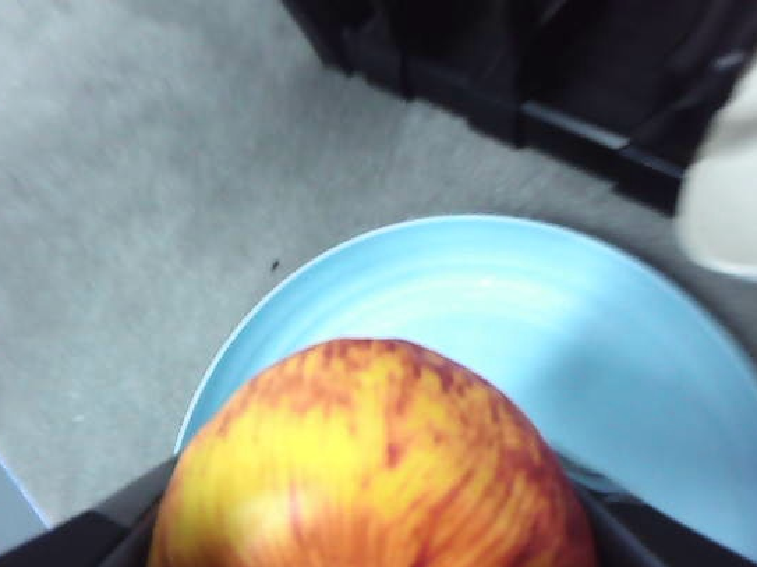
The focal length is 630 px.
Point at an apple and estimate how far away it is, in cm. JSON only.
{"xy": [370, 502], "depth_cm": 7.5}
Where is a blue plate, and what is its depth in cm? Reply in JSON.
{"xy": [587, 348], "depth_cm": 20.9}
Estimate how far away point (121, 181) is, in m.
0.312
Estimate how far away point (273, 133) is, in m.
0.286
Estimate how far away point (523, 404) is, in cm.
21.5
